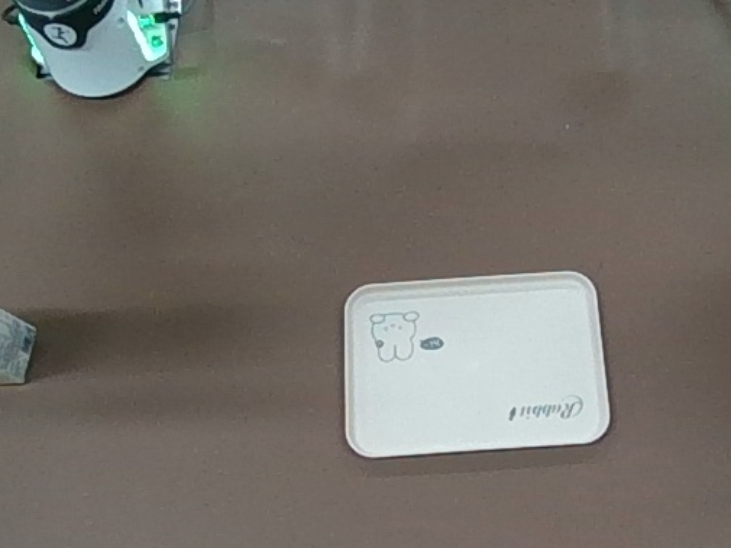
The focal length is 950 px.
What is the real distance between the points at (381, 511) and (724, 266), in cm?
51.5
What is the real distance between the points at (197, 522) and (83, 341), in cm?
27.8
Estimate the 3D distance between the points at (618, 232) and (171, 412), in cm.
58.8
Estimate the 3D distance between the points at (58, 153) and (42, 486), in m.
0.450
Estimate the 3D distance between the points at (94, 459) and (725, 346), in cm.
75.6
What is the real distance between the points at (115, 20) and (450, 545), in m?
0.782
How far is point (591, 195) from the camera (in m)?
1.222
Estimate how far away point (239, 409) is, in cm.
112.9
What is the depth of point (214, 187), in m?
1.235
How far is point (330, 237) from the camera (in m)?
1.199
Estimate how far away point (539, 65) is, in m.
1.279
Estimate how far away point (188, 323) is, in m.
1.166
